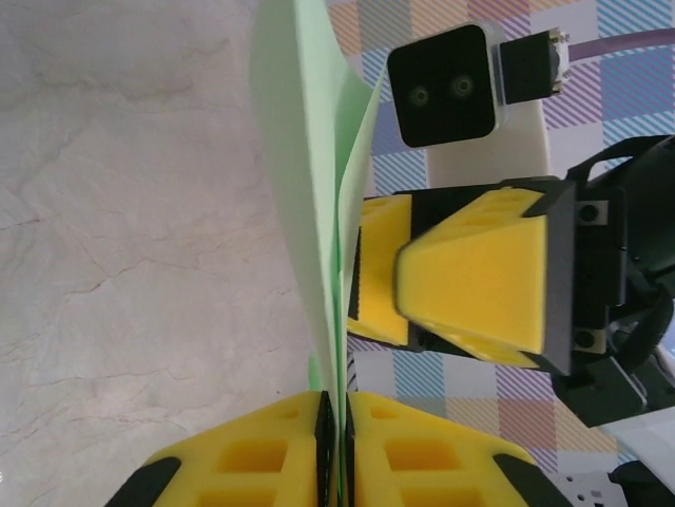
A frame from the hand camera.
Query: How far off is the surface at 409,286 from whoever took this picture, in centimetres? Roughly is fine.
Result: 10 cm
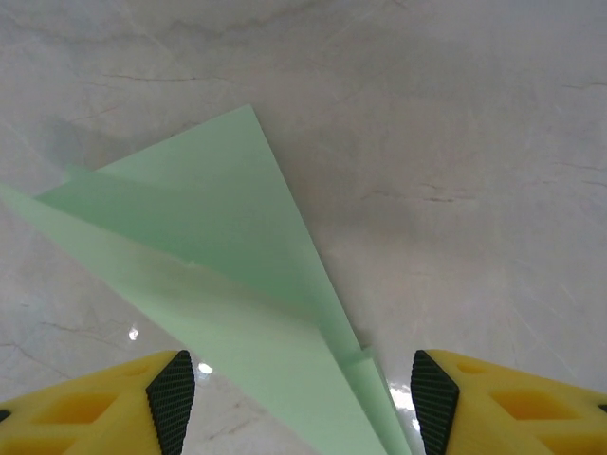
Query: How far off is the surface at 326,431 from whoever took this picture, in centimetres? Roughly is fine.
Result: 15 cm
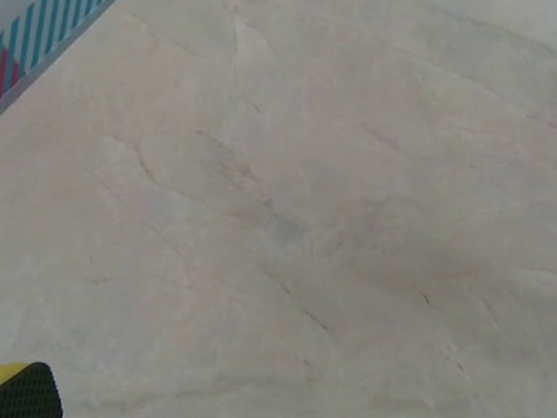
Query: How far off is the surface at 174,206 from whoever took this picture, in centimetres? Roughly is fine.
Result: 25 cm
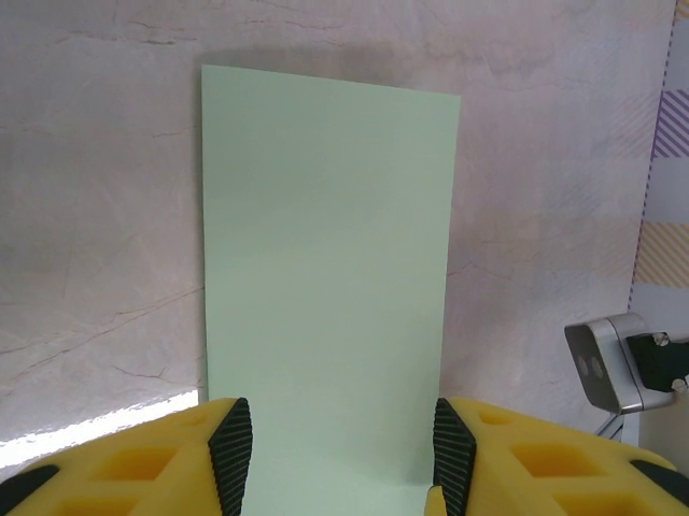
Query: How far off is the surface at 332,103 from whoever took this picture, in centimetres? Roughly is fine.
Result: 17 cm
